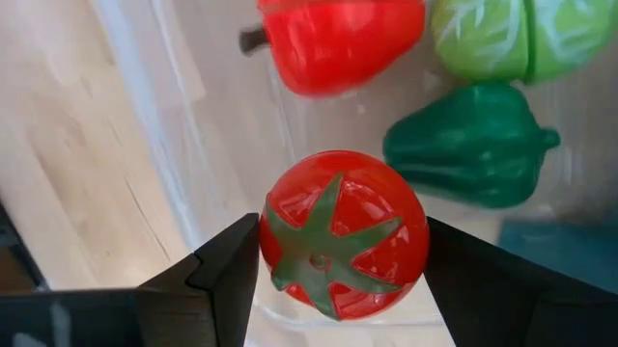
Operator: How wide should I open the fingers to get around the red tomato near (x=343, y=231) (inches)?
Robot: 2.0 inches
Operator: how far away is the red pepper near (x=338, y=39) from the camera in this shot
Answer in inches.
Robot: 3.8 inches
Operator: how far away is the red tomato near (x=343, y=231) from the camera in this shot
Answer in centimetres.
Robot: 8.3 centimetres
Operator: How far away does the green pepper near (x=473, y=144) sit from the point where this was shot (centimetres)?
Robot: 10.2 centimetres
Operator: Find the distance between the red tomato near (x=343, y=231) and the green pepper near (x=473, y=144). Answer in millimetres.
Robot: 55 millimetres
